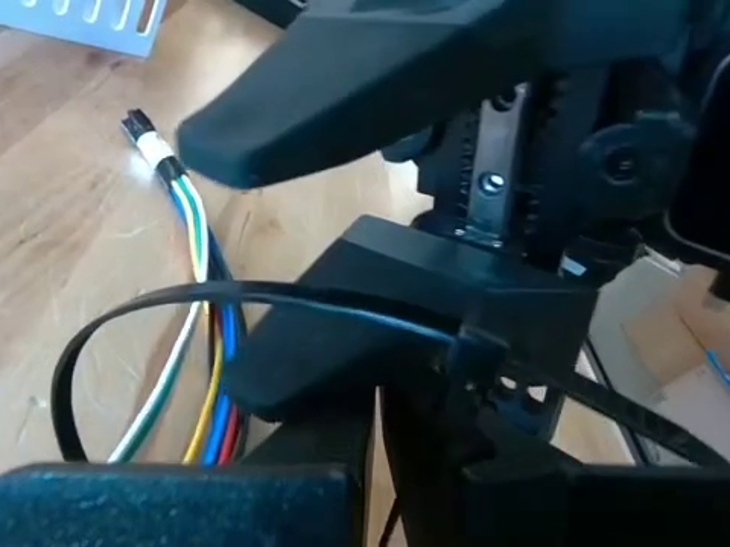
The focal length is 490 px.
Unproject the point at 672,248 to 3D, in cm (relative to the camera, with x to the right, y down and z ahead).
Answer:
(6.4, -0.5, 10.7)

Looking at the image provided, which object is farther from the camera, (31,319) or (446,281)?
(31,319)

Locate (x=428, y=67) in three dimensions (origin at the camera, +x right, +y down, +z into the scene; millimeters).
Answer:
(8, -27, 64)

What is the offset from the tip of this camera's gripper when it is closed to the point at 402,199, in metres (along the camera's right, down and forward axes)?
(0.023, -0.070, 0.228)

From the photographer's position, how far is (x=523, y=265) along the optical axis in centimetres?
10.7

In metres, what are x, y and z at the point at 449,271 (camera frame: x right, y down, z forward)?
(0.016, 0.000, 0.099)

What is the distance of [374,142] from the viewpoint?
63mm

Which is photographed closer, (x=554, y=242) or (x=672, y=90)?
(x=672, y=90)

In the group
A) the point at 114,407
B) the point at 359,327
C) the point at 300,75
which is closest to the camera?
the point at 300,75

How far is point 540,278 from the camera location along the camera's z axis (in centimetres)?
10.3

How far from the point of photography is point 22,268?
14.4 centimetres

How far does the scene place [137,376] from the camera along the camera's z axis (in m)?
0.14

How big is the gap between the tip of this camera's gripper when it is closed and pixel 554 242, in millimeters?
48

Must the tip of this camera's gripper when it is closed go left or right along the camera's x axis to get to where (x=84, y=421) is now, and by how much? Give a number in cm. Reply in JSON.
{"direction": "left", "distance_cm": 7.6}

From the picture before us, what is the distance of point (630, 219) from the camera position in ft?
0.34

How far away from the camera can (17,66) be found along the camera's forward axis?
8.24 inches

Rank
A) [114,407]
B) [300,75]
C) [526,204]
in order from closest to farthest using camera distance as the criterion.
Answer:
[300,75] → [526,204] → [114,407]

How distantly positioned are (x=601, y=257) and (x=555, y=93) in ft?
0.12

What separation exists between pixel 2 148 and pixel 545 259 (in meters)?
0.19

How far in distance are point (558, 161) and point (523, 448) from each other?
0.206 ft

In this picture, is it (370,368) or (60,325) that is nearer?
(370,368)

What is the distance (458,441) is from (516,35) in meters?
0.06

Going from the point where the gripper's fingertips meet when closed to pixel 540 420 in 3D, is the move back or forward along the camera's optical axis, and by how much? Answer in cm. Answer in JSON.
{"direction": "forward", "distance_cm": 2.1}

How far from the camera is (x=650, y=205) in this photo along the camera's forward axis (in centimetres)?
10.0

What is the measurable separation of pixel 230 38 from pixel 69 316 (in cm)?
30.3

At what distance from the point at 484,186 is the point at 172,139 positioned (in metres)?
0.18

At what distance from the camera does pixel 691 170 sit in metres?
0.10
